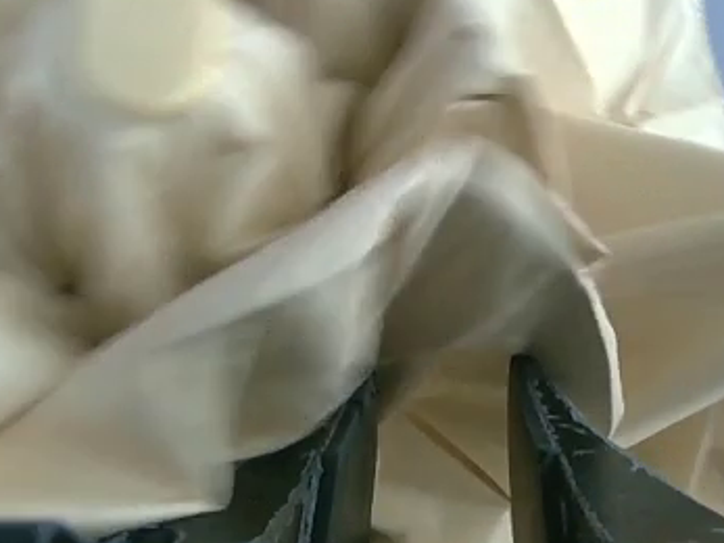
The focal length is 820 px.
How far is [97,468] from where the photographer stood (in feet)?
0.314

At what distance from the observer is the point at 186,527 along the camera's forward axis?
0.079 meters

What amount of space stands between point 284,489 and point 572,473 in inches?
1.25

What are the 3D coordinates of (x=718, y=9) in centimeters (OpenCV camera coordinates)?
(30.2, -22.3, 66.3)

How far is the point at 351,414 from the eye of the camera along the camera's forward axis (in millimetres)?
113

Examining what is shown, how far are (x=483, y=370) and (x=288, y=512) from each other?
0.206 ft

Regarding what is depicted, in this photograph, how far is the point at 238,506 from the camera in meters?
0.085

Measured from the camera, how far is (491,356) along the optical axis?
13.3 cm

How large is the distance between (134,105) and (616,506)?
0.075 metres

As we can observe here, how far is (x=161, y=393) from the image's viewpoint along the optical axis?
0.319 ft

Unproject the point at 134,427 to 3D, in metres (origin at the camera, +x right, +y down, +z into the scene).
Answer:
(-0.026, 0.018, 0.097)

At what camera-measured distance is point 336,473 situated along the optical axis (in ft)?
0.310

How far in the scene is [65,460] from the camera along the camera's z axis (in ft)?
0.315

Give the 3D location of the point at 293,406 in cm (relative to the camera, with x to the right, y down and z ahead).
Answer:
(-0.9, 1.7, 10.7)

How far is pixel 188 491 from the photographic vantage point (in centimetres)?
9.7
